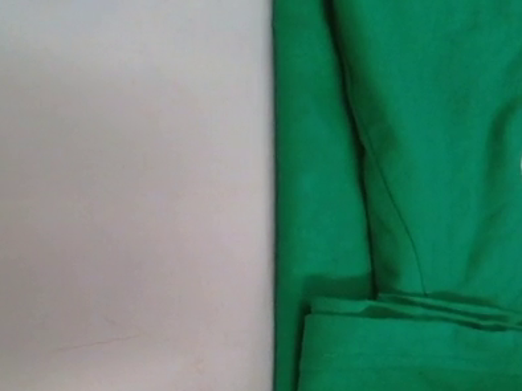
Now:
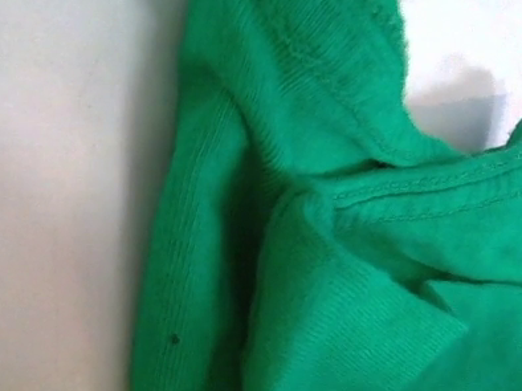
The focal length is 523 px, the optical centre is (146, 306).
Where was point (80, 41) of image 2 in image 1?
[249, 70]
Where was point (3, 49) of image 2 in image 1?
[227, 74]
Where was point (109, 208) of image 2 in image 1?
[266, 129]
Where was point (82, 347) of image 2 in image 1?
[262, 183]
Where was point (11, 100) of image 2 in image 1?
[230, 89]
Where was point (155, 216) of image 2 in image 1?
[284, 132]
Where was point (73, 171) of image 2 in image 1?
[251, 114]
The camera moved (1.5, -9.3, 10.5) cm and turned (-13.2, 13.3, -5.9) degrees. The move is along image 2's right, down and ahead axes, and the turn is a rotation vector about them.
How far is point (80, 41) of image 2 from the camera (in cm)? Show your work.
Match in image 1: (249, 70)
Lens distortion: small
Without the rotation = (249, 70) rotated by (13.2, -13.3, 5.9) degrees = (165, -79)
Disparity in y = -79 − 41 = -120 px
Pixels from centre = -79 − 306 = -385 px
Depth = (focal length × move down − pixels from centre × move ahead) ÷ disparity = (523 × (-9.3) − (-385) × 10.5) ÷ (-120) = (-4863.9 − (-4042.5)) ÷ (-120) = -821.4 ÷ (-120) = 6.8 cm
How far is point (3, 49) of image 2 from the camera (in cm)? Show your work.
Match in image 1: (227, 74)
Lens distortion: small
Without the rotation = (227, 74) rotated by (13.2, -13.3, 5.9) degrees = (140, -80)
Disparity in x = 140 − 3 = 137 px
Pixels from centre = 140 − 146 = -6 px
Depth = (focal length × move right − pixels from centre × move ahead) ÷ disparity = (523 × 1.5 − (-6) × 10.5) ÷ 137 = (784.5 − (-63)) ÷ 137 = 847.5 ÷ 137 = 6.2 cm
